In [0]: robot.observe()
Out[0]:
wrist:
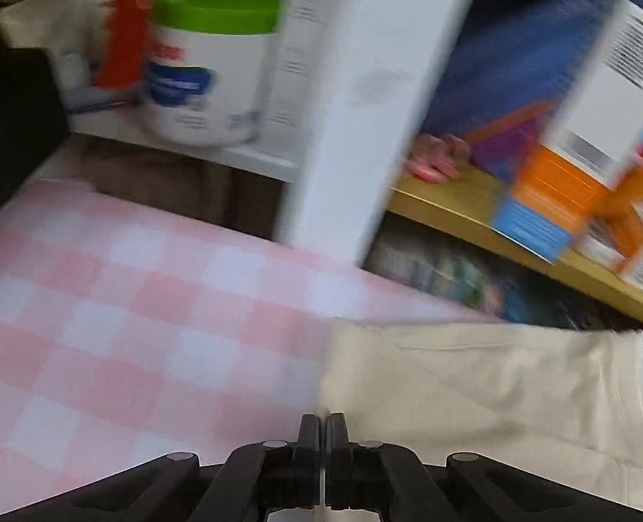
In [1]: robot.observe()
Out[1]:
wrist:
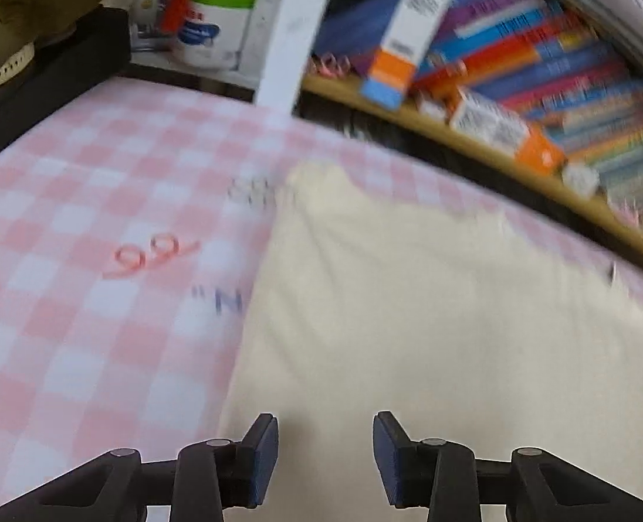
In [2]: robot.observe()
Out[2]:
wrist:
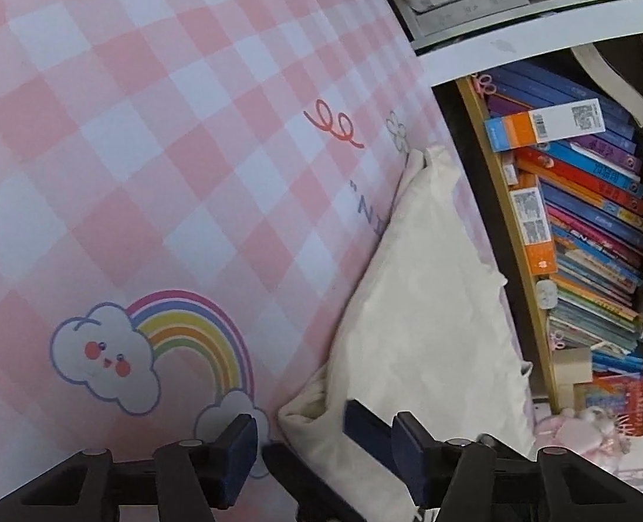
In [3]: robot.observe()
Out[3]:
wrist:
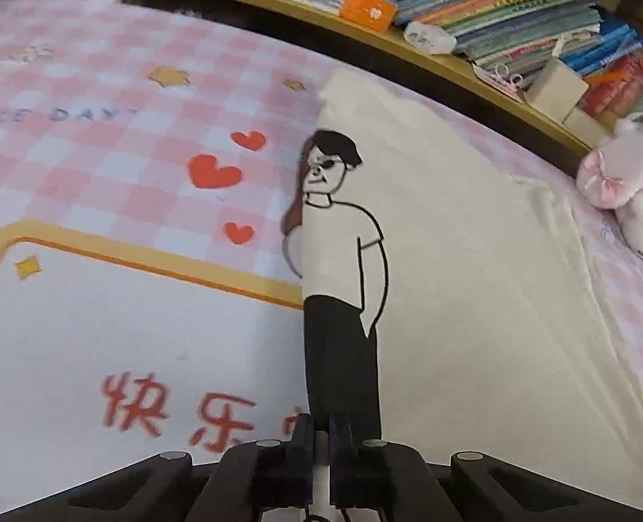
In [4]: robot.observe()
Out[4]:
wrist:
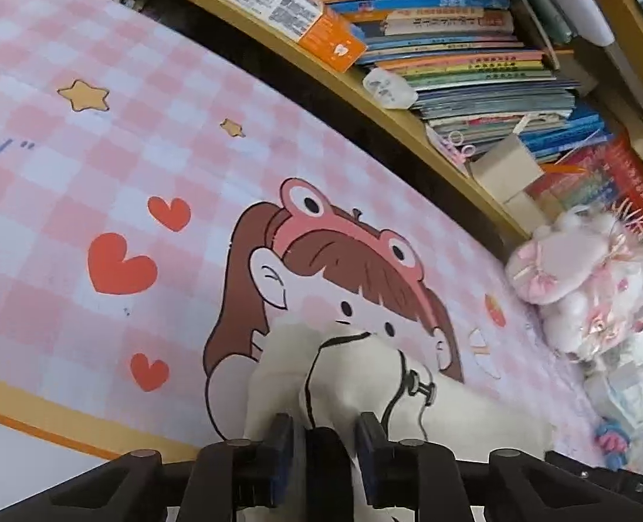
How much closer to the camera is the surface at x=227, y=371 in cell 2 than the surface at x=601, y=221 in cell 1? 31.9cm
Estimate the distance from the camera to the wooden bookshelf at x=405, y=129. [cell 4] approx. 43.1cm
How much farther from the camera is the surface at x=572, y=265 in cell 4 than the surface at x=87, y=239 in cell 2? 32.0cm
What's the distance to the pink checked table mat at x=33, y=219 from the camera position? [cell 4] approx. 16.1cm
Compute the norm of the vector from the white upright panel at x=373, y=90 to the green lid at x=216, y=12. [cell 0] approx. 11.2cm
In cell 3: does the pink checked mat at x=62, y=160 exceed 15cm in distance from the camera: yep
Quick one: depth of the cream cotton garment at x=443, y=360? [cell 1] approx. 26.1cm
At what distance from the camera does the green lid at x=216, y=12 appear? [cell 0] approx. 21.2cm
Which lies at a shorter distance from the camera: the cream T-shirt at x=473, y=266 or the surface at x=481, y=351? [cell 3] the surface at x=481, y=351
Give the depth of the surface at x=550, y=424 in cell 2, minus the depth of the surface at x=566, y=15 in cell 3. 22.8cm
